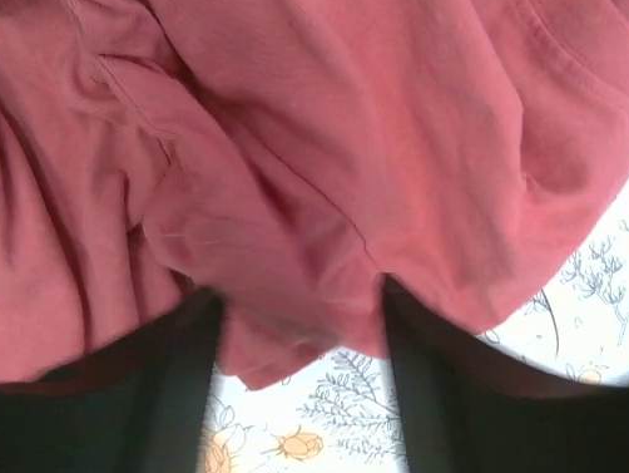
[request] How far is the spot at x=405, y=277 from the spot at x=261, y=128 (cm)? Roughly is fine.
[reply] ~9 cm.
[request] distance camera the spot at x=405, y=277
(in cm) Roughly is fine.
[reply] ~21 cm.
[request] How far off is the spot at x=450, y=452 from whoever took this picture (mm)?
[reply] ~71 mm.
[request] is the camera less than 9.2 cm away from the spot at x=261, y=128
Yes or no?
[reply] No.
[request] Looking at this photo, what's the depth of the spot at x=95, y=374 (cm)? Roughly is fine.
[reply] ~7 cm.
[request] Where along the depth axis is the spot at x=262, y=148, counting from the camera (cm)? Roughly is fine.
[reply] ~16 cm.
